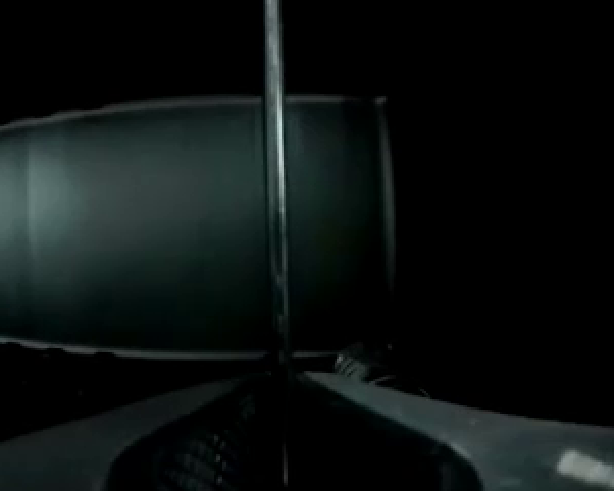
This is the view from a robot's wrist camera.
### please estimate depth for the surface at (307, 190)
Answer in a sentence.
The surface at (307, 190) has a depth from the camera of 30.1 centimeters.

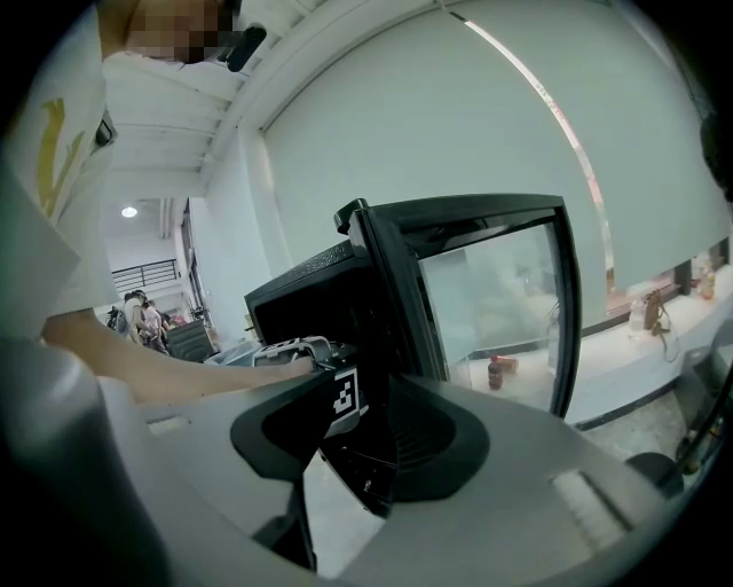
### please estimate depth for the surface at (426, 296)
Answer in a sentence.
The surface at (426, 296) has a depth from the camera of 11.0 centimeters.

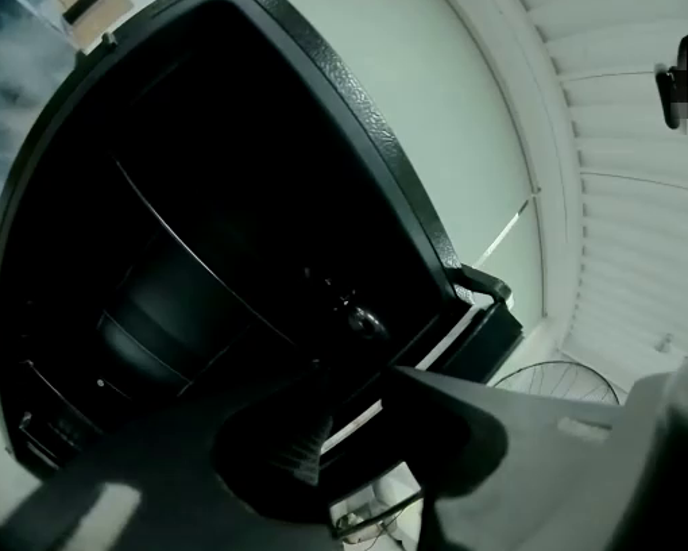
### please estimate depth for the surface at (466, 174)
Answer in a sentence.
The surface at (466, 174) has a depth from the camera of 84.7 centimeters.

